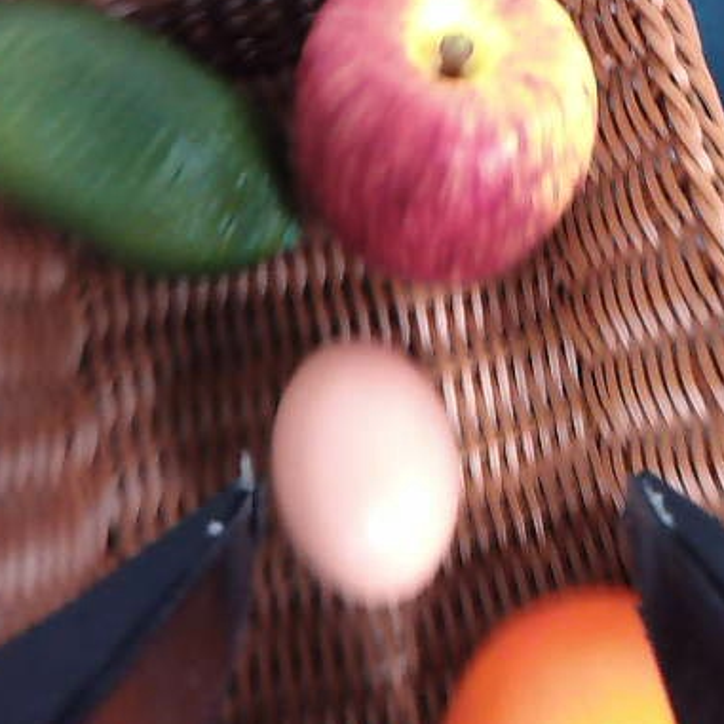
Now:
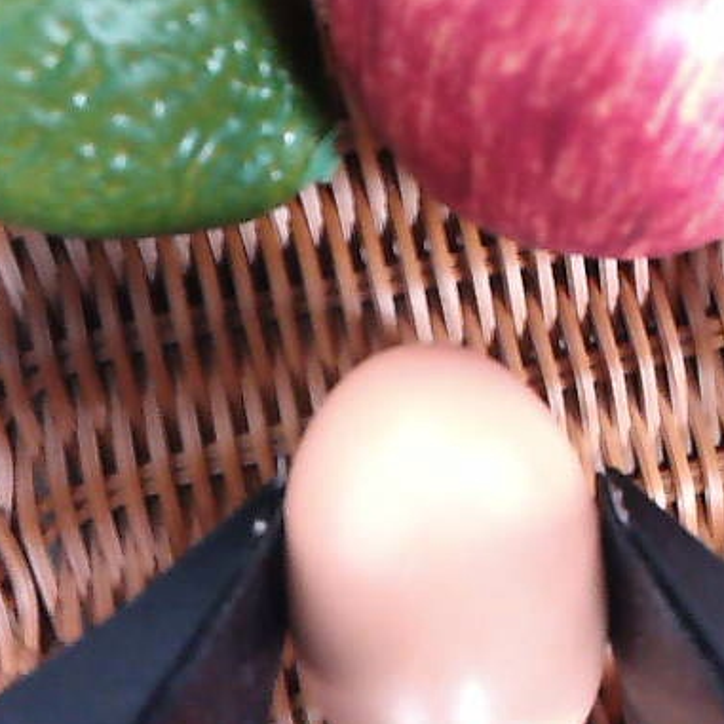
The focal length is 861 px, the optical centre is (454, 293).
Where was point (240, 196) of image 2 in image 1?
[249, 252]
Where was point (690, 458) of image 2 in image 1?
[513, 424]
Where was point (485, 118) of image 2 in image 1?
[370, 203]
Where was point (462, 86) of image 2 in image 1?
[359, 185]
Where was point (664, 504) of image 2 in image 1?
[498, 453]
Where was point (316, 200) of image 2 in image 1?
[283, 268]
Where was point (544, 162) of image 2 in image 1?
[398, 223]
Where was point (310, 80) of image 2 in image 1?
[285, 192]
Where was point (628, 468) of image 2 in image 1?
[475, 427]
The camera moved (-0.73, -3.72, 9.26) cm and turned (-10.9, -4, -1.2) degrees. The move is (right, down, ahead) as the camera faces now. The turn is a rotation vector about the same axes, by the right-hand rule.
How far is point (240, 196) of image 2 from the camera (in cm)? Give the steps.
Match in image 1: (249, 252)
Lens distortion: small
Without the rotation = (249, 252) rotated by (10.9, 4, 1.2) degrees = (310, 82)
Shift in y = 82 − 196 = -114 px
Pixels from centre = 82 − 293 = -211 px
Depth = (focal length × move down − pixels from centre × move ahead) / shift = (861 × (-3.72) − (-211) × 9.26) / (-114) = (-3202.92 − (-1953.86)) / (-114) = -1249.06 / (-114) = 11.0 cm
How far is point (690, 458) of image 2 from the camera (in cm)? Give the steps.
Match in image 1: (513, 424)
Lens distortion: small
Without the rotation = (513, 424) rotated by (10.9, 4, 1.2) degrees = (572, 261)
Shift in y = 261 − 458 = -197 px
Pixels from centre = 261 − 293 = -32 px
Depth = (focal length × move down − pixels from centre × move ahead) / shift = (861 × (-3.72) − (-32) × 9.26) / (-197) = (-3202.92 − (-296.32)) / (-197) = -2906.6 / (-197) = 14.8 cm
